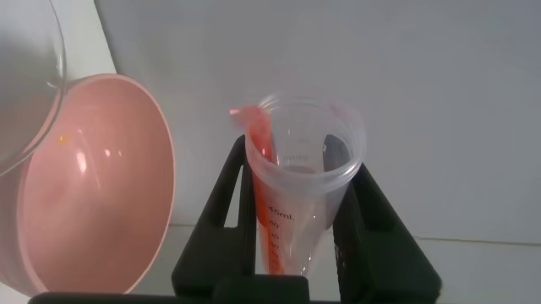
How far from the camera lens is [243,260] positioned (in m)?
0.069

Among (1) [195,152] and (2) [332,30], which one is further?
(1) [195,152]

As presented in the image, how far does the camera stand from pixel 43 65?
19.8cm

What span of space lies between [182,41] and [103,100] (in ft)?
0.340

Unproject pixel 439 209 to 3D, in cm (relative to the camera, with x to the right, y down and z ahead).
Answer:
(21.8, 7.0, 34.8)

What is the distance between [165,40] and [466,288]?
53.8 centimetres

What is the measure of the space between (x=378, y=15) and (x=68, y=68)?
0.261 m

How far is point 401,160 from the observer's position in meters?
0.311

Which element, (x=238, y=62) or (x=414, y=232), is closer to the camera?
(x=238, y=62)

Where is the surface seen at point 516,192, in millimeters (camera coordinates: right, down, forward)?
(297, 44, 325)

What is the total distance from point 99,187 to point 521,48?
1.245ft

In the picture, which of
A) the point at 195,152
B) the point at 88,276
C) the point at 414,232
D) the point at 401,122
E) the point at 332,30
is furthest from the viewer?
the point at 414,232

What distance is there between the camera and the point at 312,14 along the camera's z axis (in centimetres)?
23.8

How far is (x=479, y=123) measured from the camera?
0.281m

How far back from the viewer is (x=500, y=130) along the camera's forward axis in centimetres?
28.3

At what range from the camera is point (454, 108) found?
274 millimetres

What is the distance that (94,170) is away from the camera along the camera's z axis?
21.3 cm

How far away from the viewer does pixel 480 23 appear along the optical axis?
23.2 cm

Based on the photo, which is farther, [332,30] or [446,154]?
[446,154]

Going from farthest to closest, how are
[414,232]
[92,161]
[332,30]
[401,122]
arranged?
[414,232] → [401,122] → [332,30] → [92,161]

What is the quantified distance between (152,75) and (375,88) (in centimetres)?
22.4

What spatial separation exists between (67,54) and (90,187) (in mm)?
109

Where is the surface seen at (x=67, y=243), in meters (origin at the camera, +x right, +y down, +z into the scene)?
(-0.145, 0.064, 0.196)
